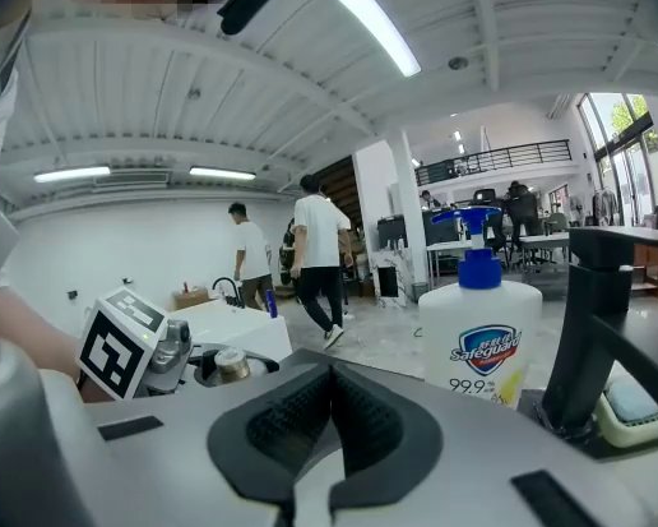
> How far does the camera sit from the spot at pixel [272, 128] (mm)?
Approx. 2652 mm
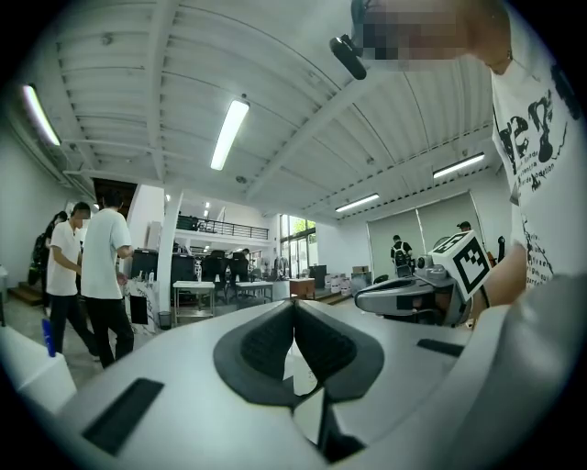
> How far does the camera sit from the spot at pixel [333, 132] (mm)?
Approx. 1801 mm
